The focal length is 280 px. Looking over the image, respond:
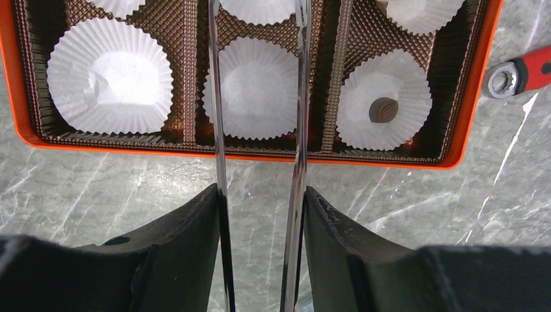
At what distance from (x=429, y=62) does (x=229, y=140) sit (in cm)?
18.5

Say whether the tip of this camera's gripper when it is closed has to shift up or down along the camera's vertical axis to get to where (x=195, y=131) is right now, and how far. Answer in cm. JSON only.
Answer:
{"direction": "up", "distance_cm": 3.6}

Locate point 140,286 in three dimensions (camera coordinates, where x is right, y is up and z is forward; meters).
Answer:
(-0.028, -0.027, 0.058)

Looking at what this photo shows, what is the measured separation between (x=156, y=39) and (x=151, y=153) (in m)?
0.09

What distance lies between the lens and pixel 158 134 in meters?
0.22

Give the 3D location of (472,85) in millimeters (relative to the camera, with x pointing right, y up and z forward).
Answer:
(148, 54, 208)

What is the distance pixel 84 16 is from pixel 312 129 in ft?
0.63

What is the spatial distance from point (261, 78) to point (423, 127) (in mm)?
151

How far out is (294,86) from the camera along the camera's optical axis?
232 mm

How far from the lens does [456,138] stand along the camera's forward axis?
22.3 centimetres

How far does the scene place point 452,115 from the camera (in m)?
0.22

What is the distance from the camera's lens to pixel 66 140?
195 millimetres

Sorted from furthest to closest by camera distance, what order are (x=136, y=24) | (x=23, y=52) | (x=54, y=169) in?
(x=54, y=169), (x=136, y=24), (x=23, y=52)

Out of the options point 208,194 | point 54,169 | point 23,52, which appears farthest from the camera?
point 54,169

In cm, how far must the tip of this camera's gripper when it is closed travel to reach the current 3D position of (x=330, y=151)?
8.7

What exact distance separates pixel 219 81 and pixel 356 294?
7.88 inches

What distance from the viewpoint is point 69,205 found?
256 millimetres

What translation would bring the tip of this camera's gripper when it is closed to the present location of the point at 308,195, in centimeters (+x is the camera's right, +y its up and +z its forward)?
(2.1, 0.1, -2.5)

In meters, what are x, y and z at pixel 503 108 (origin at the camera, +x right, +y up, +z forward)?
(0.228, 0.049, 0.276)

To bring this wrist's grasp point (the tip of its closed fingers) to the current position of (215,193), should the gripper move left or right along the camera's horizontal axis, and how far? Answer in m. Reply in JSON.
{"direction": "left", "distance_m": 0.021}

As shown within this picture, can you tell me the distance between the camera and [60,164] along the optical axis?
245 millimetres

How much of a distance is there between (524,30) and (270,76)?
0.787 ft

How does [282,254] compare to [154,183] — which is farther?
[282,254]

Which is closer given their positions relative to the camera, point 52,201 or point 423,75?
point 423,75

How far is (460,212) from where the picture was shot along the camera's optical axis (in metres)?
0.30

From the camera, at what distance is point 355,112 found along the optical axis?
0.823 ft
